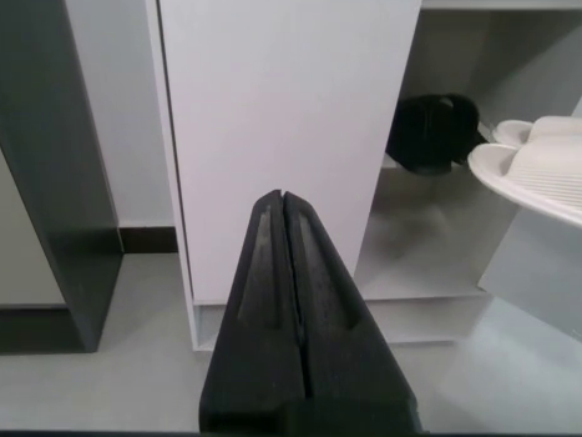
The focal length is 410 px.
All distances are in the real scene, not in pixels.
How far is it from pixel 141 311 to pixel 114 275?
3.99 inches

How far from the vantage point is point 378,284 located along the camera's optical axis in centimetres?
68.0

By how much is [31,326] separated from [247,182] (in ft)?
1.540

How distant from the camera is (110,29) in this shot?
58.7 cm

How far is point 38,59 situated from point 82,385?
1.618 ft

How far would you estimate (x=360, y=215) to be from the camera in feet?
1.771

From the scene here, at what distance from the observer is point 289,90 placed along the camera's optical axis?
42.0 cm

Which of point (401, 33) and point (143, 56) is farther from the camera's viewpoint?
point (143, 56)

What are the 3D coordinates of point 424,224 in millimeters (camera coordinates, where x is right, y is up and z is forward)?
(248, -11, 793)

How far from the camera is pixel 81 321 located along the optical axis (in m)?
0.615

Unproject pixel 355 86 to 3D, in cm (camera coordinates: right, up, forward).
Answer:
(6.6, 13.6, 43.0)

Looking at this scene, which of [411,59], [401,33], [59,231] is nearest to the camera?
[401,33]

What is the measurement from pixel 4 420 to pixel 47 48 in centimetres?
54.8

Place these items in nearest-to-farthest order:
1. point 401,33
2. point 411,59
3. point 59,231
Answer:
point 401,33
point 59,231
point 411,59

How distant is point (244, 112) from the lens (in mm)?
427

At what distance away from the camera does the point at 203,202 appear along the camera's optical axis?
492 mm

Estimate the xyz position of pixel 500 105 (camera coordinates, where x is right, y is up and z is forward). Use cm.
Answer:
(31.3, 17.0, 64.5)

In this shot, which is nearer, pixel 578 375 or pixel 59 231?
pixel 59 231

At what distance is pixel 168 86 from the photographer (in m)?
0.396

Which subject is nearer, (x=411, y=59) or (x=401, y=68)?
(x=401, y=68)

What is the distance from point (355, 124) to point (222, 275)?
28.0 centimetres

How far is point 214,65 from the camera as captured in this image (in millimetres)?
390

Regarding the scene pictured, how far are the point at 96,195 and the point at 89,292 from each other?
6.77 inches
